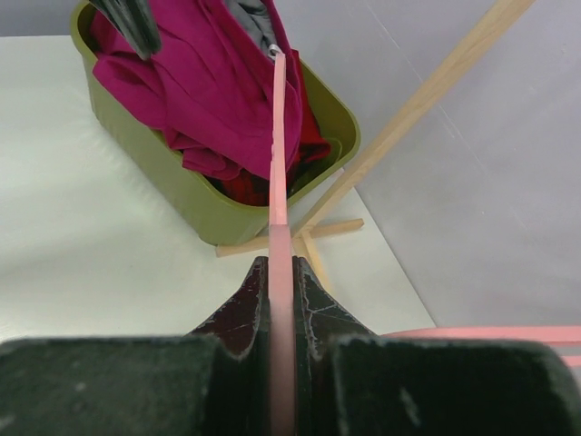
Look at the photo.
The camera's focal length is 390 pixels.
please estimate depth for the spot at pixel x=98, y=130
Measure in m. Reply in plain English.
Answer: In camera coordinates, the spot at pixel x=98, y=130 has a depth of 0.611m.
How far is the spot at pixel x=377, y=272 beyond the spot at pixel x=258, y=201 as seen from the camera in m? Reply in plain English.
Answer: The spot at pixel x=377, y=272 is more remote from the camera than the spot at pixel x=258, y=201 by 0.188m.
If I drew a straight line from the spot at pixel x=359, y=262 to the spot at pixel x=98, y=130, how long would it be in m? Reply in plain English.
Answer: The spot at pixel x=359, y=262 and the spot at pixel x=98, y=130 sit about 0.480m from each other.
Range to the spot at pixel x=557, y=204 in m? Reply in plain English.
Answer: The estimated depth of the spot at pixel x=557, y=204 from the camera is 0.484m.
Can you measure the spot at pixel x=115, y=289 to the spot at pixel x=557, y=204 in m? Reply in plain English.
Answer: Measured in 3D, the distance from the spot at pixel x=115, y=289 to the spot at pixel x=557, y=204 is 0.574m.
How far off is the spot at pixel x=208, y=136 from the spot at pixel x=377, y=272 in m? Reply in plain English.
Answer: The distance from the spot at pixel x=377, y=272 to the spot at pixel x=208, y=136 is 0.409m.
